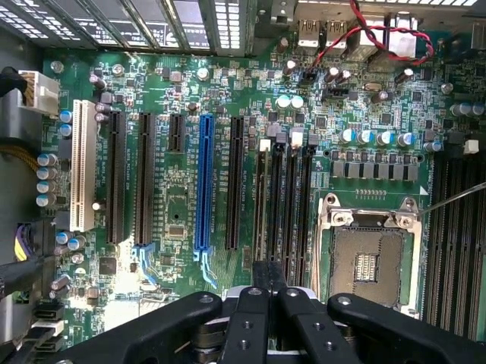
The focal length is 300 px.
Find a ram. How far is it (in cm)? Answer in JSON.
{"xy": [262, 216], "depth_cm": 20.5}
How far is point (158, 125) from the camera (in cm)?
20.4
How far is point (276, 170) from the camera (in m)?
0.203
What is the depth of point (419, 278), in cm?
21.1
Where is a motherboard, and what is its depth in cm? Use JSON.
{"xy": [228, 90], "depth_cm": 20.4}
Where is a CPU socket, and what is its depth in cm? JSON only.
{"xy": [368, 262], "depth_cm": 20.9}
